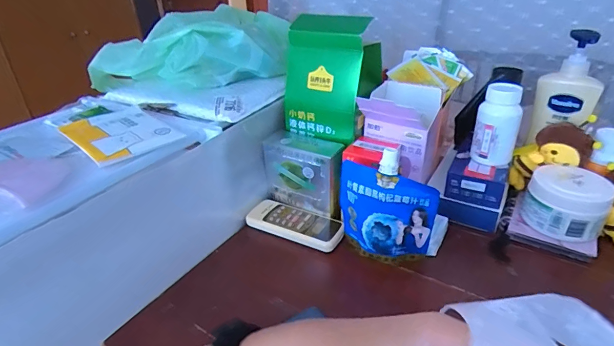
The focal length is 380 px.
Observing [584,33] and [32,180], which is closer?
[32,180]

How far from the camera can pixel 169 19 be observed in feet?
1.953

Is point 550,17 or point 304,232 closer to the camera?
point 304,232

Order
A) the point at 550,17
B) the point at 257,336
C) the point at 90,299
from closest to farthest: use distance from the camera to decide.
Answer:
the point at 257,336, the point at 90,299, the point at 550,17

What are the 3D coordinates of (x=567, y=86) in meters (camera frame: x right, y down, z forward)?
(0.346, -0.115, 0.511)

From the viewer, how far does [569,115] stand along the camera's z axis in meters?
0.519

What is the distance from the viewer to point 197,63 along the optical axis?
0.553m

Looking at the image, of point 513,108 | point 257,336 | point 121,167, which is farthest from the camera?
point 513,108

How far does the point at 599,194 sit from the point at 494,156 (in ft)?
0.400

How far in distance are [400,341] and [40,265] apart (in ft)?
0.927

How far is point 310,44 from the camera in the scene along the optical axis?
0.494m

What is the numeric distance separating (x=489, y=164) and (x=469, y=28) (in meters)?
0.285

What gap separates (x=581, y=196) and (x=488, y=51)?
0.318m

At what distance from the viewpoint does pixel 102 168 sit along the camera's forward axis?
390 millimetres

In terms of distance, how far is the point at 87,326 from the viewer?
356 millimetres

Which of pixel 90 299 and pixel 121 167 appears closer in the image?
pixel 90 299

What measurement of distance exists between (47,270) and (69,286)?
0.094 feet

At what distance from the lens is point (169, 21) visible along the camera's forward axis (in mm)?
594

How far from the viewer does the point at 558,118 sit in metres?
0.526

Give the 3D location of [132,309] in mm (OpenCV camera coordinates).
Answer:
(-182, 143, 402)

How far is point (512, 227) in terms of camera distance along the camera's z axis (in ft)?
1.645

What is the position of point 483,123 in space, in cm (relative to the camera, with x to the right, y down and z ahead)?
(23.2, -6.5, 50.6)

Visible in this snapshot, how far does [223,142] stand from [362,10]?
1.446 feet
